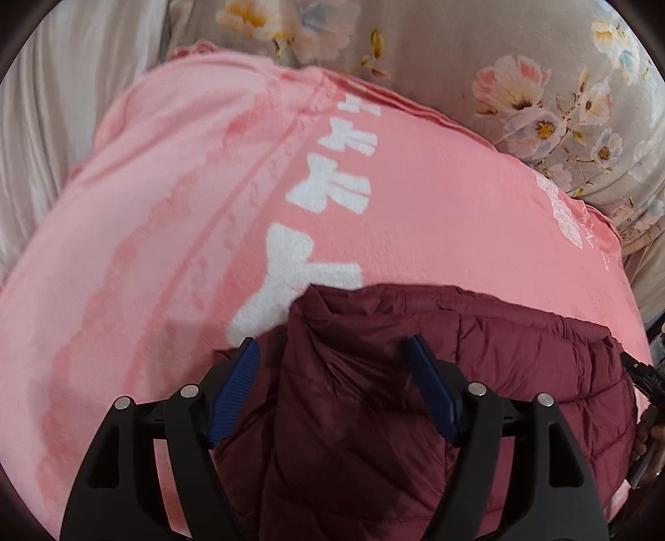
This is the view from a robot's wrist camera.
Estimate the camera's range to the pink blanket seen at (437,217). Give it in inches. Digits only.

11.9

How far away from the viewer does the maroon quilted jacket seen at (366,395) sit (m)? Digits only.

0.133

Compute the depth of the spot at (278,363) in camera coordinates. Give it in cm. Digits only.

15.6

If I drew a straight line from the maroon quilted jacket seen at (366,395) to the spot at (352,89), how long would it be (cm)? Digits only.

57.4

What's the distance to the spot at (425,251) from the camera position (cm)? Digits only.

26.0

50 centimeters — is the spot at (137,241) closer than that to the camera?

Yes

